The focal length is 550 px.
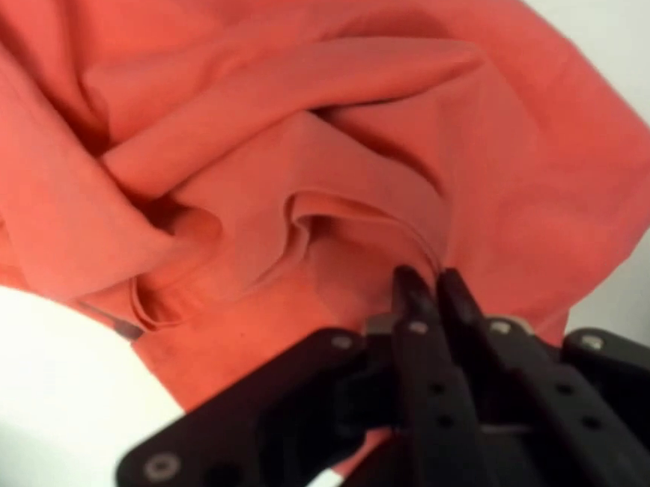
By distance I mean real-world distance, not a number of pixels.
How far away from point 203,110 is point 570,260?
0.164 meters

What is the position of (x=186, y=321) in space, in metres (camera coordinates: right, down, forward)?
(-0.065, 0.037, 0.258)

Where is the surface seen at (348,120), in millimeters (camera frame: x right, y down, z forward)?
(9, -46, 204)

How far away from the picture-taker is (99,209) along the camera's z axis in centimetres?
21.4

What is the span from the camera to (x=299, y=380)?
0.107 meters

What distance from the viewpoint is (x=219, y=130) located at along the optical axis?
0.203m

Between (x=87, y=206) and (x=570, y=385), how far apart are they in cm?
18.3

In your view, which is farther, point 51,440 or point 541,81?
point 51,440

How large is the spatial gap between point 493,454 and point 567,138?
18.0cm

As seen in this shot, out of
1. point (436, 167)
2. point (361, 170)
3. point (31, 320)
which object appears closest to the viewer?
point (361, 170)

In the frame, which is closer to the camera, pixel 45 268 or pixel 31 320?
pixel 45 268

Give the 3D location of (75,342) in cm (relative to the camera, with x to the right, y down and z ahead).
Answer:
(-12.9, 5.1, 28.4)

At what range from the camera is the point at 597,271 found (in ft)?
0.780

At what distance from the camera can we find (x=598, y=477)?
0.076 metres

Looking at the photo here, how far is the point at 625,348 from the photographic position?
0.390ft

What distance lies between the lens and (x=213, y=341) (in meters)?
0.262

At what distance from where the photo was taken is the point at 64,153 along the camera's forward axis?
0.699 ft

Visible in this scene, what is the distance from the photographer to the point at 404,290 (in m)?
0.153

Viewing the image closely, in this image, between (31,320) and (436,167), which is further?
(31,320)

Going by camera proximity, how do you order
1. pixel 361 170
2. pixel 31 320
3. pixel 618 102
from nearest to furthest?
pixel 361 170
pixel 618 102
pixel 31 320

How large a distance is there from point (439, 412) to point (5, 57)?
0.218 metres

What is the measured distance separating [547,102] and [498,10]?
4.2 centimetres

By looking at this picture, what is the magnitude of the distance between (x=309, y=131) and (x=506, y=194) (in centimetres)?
9.0
